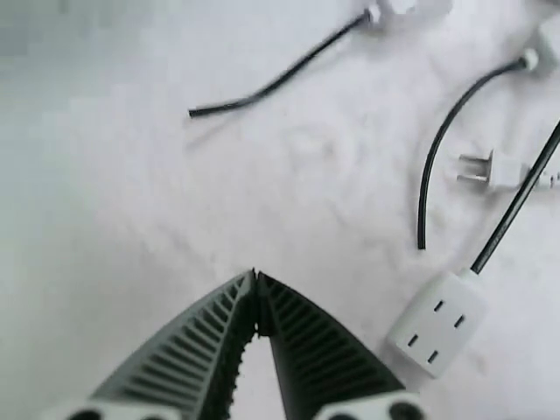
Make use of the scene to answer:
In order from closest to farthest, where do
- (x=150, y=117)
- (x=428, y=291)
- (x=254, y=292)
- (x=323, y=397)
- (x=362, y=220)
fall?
(x=323, y=397) < (x=254, y=292) < (x=428, y=291) < (x=362, y=220) < (x=150, y=117)

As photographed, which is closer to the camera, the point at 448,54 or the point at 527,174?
the point at 527,174

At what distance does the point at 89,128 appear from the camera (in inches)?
10.89

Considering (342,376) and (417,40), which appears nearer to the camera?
(342,376)

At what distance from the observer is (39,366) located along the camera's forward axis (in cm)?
25.1

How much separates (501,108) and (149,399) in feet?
0.772

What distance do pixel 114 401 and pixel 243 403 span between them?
164mm

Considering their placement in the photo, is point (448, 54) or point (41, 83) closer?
point (448, 54)

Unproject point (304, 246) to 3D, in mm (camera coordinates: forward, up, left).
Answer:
(235, -21, -14)

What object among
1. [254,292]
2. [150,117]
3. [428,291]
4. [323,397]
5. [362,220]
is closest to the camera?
[323,397]

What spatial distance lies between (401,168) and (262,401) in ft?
0.507

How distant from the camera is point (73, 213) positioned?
0.877 ft

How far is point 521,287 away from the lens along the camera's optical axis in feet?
0.689

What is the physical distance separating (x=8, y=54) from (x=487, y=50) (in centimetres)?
33.8

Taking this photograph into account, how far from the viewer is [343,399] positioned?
0.080 meters

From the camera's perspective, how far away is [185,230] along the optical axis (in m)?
0.251

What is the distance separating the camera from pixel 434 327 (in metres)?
0.197

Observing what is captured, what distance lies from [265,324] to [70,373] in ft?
0.634

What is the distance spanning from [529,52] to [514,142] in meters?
0.050

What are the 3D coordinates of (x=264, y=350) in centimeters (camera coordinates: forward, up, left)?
(22.7, -8.0, 1.0)

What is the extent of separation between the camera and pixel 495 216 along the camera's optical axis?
219mm

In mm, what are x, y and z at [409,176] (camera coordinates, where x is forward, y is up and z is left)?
(232, 20, -75)

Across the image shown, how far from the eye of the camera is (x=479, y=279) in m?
0.214
